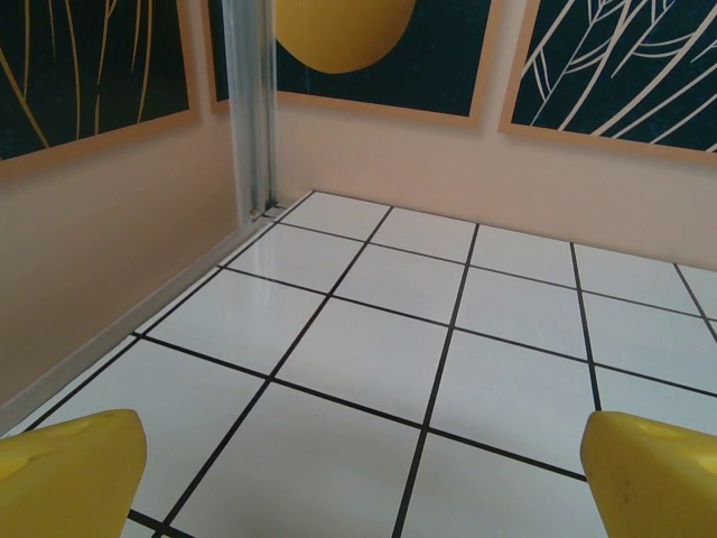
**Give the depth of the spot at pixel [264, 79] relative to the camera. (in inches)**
18.9 in

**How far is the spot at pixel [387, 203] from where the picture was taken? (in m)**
0.524 m

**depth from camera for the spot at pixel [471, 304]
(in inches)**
14.3 in

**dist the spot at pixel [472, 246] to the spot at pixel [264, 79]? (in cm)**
28.5 cm

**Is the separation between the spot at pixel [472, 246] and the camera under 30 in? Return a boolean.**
True

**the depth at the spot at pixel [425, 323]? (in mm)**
338 mm

